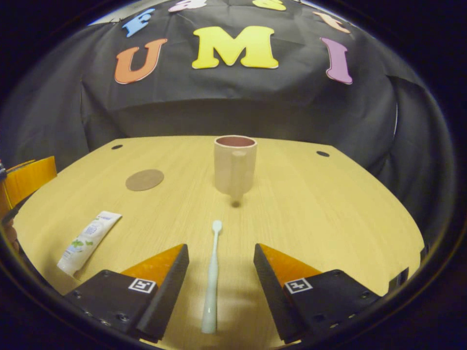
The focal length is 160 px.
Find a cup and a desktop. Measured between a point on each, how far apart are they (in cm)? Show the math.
Cup: at (234, 164), depth ≈ 23.0 cm
Desktop: at (322, 209), depth ≈ 24.6 cm
Difference across the image ≈ 19.3 cm
Depth difference = 24.6 − 23.0 = 1.6 cm
Distance = √(difference across the image² + depth difference²) = √(19.3² + 1.6²) = 19.4 cm
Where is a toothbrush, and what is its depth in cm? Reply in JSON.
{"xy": [212, 277], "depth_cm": 14.8}
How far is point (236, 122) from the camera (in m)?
0.588
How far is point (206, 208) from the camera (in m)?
0.261
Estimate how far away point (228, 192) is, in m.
0.288
